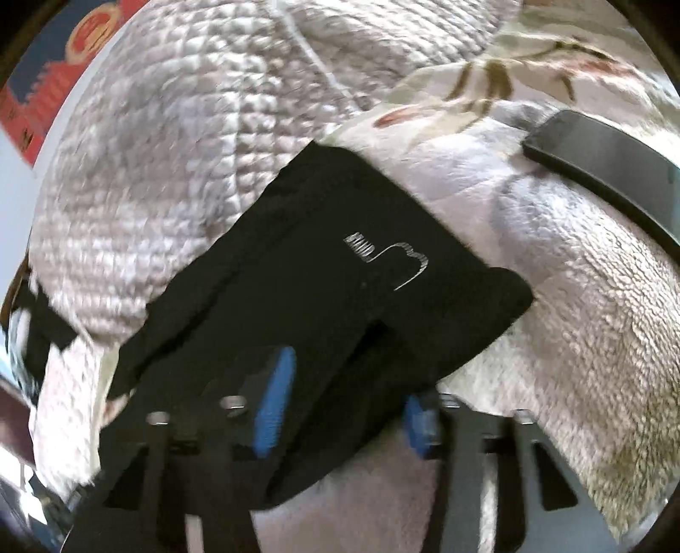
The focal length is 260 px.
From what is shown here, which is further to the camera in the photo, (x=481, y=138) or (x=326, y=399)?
(x=481, y=138)

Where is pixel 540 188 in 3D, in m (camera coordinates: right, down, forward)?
(0.110, -0.053, 0.103)

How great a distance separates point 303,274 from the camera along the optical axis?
17.9 centimetres

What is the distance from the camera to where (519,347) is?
8.6 centimetres

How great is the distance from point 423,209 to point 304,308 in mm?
98

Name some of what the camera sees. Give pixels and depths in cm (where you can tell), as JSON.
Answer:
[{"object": "black phone", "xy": [607, 175]}, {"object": "small white logo", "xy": [391, 258], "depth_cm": 14.4}]

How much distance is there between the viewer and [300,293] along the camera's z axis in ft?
0.551

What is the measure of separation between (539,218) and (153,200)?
19.99 inches

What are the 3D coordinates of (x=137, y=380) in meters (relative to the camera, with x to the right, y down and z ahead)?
(-0.290, 0.136, 0.276)

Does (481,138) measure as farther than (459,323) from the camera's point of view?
Yes

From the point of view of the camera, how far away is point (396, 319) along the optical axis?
0.119 metres

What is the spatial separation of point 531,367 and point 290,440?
111mm

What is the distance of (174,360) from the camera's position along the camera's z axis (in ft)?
0.752

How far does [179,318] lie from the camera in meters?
0.248

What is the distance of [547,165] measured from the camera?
106 millimetres

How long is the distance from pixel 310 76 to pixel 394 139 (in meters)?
0.221

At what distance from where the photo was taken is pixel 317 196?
229mm

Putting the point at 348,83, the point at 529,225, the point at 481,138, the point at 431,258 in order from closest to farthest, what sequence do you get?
the point at 529,225, the point at 431,258, the point at 481,138, the point at 348,83
